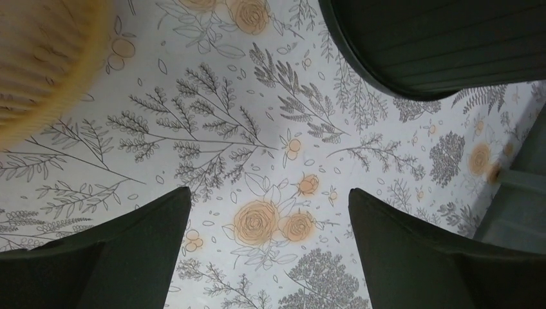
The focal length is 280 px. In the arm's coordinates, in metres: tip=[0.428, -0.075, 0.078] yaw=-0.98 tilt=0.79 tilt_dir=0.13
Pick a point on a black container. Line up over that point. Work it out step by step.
Black container: pixel (427, 48)
Where the gripper would land: (234, 166)
Offset right in the picture: about 0.116 m
Offset up in the picture: about 0.085 m
Picture right, in the arm's axes = (cos(yaw), sin(yaw)) = (cos(-0.98), sin(-0.98)) = (0.557, -0.830)
Picture up, in the arm's axes = (-sin(yaw), cos(yaw)) = (0.830, 0.557)
Move = offset right * picture right + offset up * picture up = 0.116 * (0.557, -0.830) + 0.085 * (0.830, 0.557) = (0.135, -0.049) m
Goal = tip + move = (0.428, -0.075) + (0.135, -0.049) = (0.563, -0.124) m
Length of the move = sqrt(0.135^2 + (-0.049)^2) = 0.144 m
Lined up before moving (within 0.02 m)? 0.144 >= 0.02, so no
